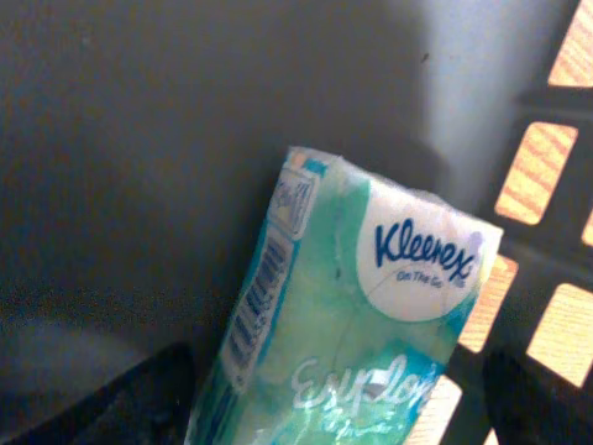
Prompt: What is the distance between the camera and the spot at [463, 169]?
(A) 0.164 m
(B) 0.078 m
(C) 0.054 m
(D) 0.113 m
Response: D

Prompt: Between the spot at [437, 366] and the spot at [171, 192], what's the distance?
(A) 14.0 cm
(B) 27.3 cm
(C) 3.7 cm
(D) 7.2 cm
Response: D

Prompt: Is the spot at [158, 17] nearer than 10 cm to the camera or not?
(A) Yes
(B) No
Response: A

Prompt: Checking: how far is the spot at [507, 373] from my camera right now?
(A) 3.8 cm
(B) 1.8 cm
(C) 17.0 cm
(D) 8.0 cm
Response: D

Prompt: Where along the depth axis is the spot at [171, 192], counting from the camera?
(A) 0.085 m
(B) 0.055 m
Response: A

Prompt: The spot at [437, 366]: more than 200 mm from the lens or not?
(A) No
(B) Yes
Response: A

